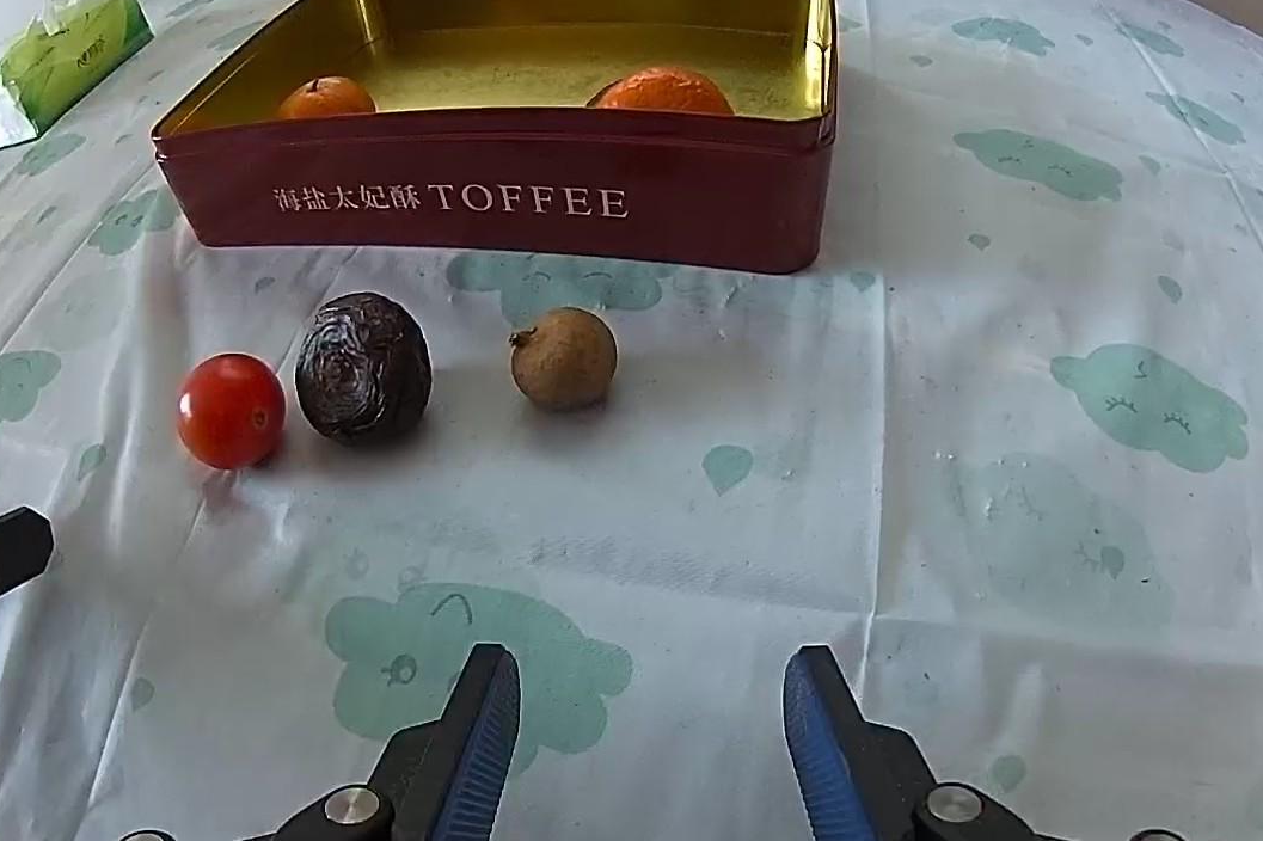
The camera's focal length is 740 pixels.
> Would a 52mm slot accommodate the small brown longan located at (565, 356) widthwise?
yep
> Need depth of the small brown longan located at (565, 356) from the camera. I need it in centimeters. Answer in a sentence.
In camera coordinates, the small brown longan located at (565, 356) has a depth of 17.0cm.
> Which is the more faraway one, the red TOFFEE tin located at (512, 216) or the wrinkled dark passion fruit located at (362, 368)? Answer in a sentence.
In terms of distance to the camera, between the red TOFFEE tin located at (512, 216) and the wrinkled dark passion fruit located at (362, 368) the larger belongs to the red TOFFEE tin.
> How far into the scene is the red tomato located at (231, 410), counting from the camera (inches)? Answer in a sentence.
The range from the camera to the red tomato located at (231, 410) is 6.5in.
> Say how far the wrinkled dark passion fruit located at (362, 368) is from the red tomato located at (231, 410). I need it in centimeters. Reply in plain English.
Straight-line distance, the wrinkled dark passion fruit located at (362, 368) to the red tomato located at (231, 410): 3.8cm.
